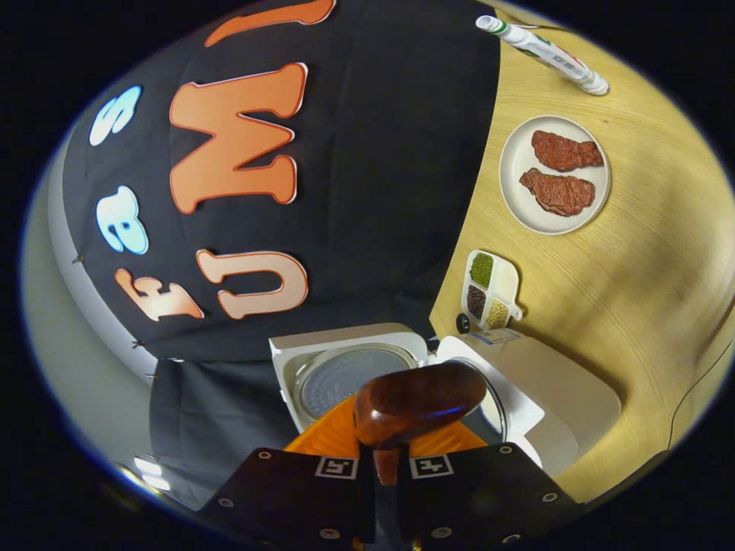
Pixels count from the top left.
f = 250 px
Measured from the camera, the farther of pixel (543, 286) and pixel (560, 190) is pixel (543, 286).
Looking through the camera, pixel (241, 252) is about 59.2 centimetres away.
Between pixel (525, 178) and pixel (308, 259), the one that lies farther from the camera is pixel (308, 259).
